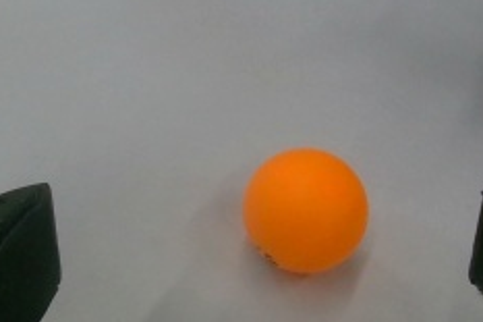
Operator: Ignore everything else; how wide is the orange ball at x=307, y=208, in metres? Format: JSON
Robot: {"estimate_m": 0.037}
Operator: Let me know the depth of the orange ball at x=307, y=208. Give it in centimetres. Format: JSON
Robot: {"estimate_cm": 13.1}
